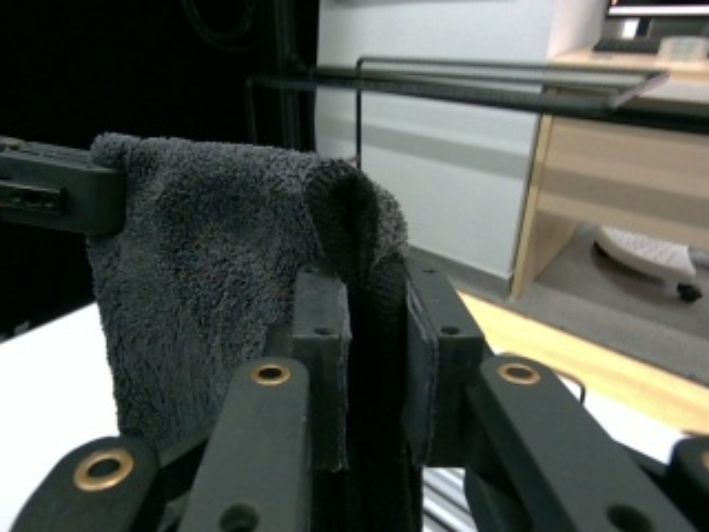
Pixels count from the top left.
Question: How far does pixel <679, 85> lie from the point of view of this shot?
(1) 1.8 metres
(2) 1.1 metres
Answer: 2

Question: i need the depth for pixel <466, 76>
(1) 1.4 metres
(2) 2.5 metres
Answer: 1

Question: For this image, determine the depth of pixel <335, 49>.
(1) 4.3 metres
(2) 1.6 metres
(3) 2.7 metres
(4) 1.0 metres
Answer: 2

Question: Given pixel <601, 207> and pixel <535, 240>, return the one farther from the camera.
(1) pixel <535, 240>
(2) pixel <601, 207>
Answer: 1

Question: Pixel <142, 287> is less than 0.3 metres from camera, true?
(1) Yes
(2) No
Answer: 1

